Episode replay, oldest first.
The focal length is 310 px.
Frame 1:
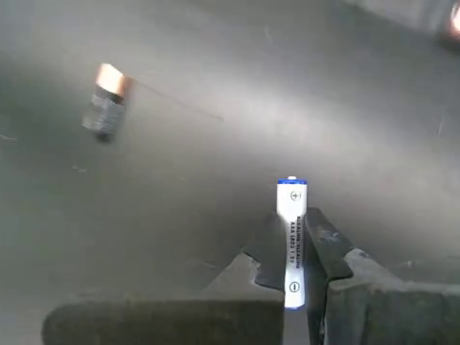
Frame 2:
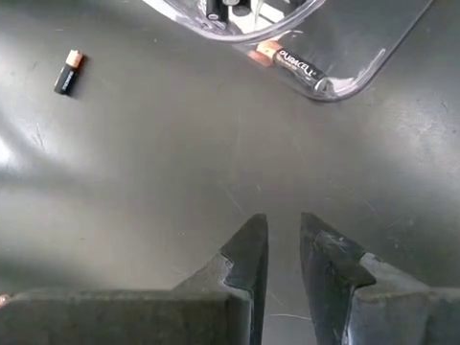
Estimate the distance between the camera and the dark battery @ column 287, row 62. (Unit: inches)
7.2
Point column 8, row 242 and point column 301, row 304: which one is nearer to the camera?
point column 301, row 304
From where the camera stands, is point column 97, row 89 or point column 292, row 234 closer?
point column 292, row 234
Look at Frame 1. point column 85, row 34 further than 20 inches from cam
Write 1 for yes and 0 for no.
0
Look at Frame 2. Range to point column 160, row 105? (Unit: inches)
9.8
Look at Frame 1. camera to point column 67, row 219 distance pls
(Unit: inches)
7.7
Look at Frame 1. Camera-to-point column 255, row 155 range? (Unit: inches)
7.2
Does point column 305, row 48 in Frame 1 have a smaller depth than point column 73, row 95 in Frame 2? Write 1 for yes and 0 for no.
1
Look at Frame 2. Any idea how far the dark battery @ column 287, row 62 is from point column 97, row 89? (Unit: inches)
7.5
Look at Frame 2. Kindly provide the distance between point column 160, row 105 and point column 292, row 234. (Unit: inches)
5.7
